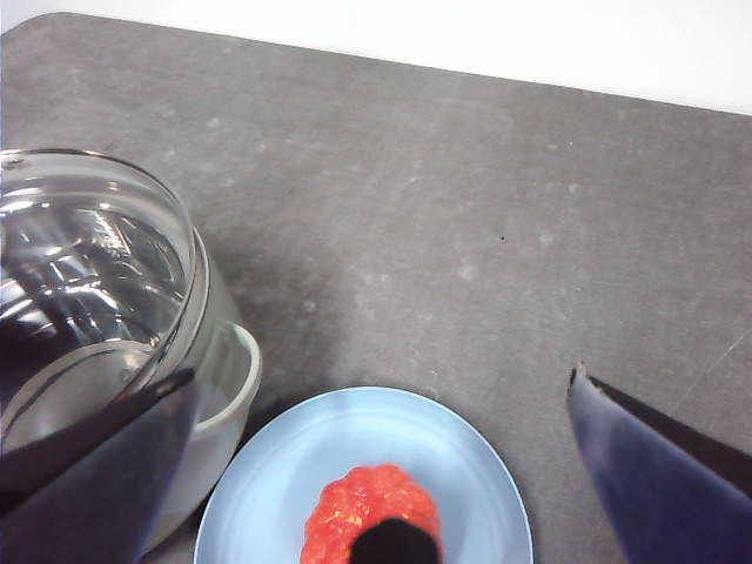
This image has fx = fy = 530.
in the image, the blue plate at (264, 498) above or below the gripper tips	below
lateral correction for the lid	left
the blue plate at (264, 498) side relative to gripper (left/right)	left
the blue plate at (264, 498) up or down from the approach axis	down
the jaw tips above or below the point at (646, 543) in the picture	above
